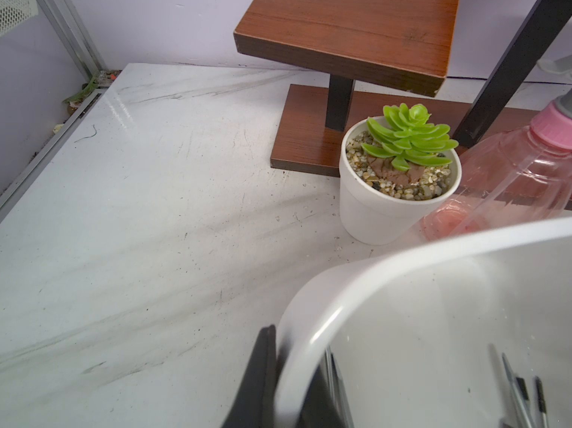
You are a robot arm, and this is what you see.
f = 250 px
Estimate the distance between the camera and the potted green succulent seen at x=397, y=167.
From the lens, the potted green succulent seen at x=397, y=167 is about 19.3 cm away.
